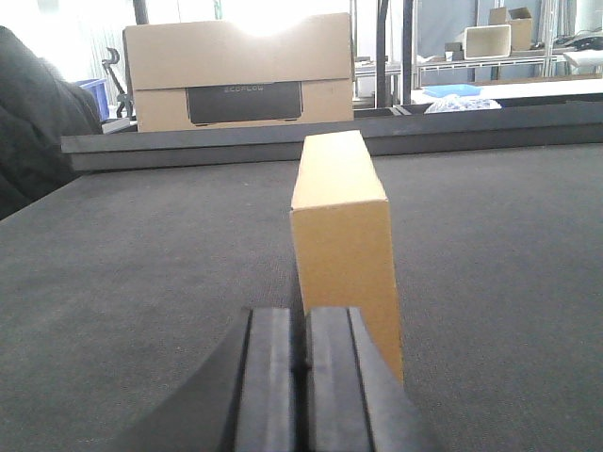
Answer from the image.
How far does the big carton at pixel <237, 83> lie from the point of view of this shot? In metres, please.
0.972 metres
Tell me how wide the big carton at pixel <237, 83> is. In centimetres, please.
20.0 centimetres
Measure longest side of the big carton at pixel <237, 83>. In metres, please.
0.458 metres
